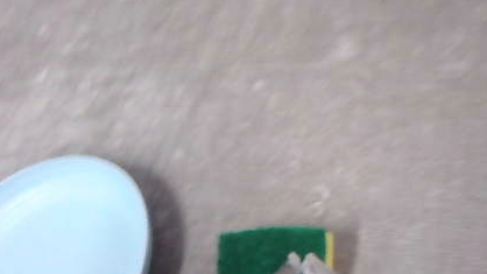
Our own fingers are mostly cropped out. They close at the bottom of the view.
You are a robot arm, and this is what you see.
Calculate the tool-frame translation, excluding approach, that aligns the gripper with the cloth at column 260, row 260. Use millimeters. 24 millimeters left, then 83 millimeters down.
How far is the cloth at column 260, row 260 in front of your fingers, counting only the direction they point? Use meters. 0.145 meters.
